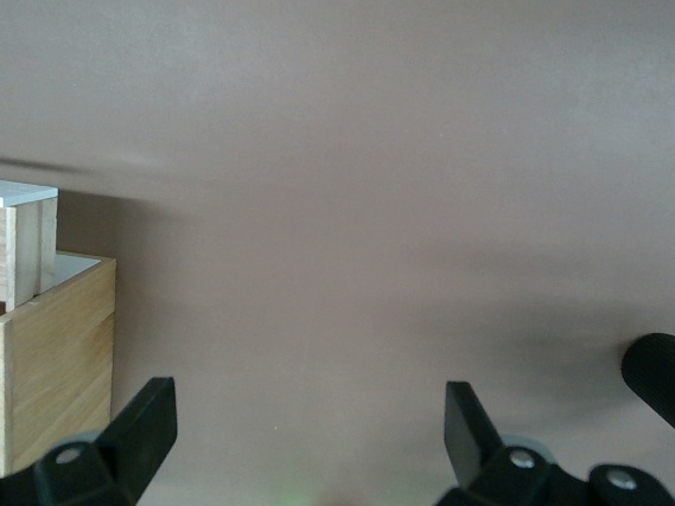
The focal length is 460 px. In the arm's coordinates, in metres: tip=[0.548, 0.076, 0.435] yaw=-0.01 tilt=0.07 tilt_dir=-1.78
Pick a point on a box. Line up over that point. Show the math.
Box: pixel (26, 239)
Spot straight below the gripper: (337, 210)
Offset right in the image ≈ -0.288 m
Offset up in the image ≈ -0.002 m
Image right, in the arm's axes = (cos(yaw), sin(yaw)) = (cos(-0.01), sin(-0.01)) = (1.000, -0.010)
Image up, in the arm's axes = (-sin(yaw), cos(yaw)) = (0.010, 1.000)
Move = offset right * image right + offset up * image up = -0.288 * (1.000, -0.010) + (-0.002) * (0.010, 1.000) = (-0.288, 0.001) m
Target = tip + move = (0.548, 0.076) + (-0.288, 0.001) = (0.260, 0.077) m
Distance to move = sqrt((-0.288)^2 + 0.001^2) = 0.288 m
Lined up before the move (within 0.02 m)? 0.288 >= 0.02, so no
